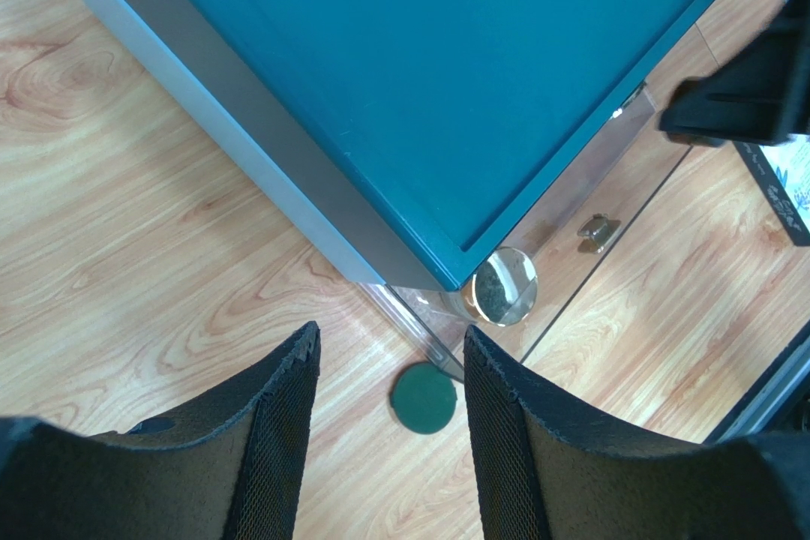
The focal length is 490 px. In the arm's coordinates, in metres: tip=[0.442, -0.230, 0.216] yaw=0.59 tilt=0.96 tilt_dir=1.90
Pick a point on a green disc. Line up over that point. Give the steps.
Green disc: at (424, 392)
Spot straight below the gripper: (293, 312)
Offset right in the image ≈ 0.100 m
Offset up in the image ≈ -0.061 m
Image right, in the arm's axes = (cos(yaw), sin(yaw)) = (cos(0.59), sin(0.59)) = (0.831, 0.556)
Image up, in the arm's axes = (-sin(yaw), cos(yaw)) = (-0.556, 0.831)
Move = offset right * image right + offset up * image up = 0.100 * (0.831, 0.556) + (-0.061) * (-0.556, 0.831) = (0.117, 0.005) m
Target = tip + move = (0.442, -0.230) + (0.117, 0.005) = (0.559, -0.225) m
Distance to move = sqrt(0.117^2 + 0.005^2) = 0.117 m
Lined up already (within 0.02 m)? 0.117 >= 0.02, so no
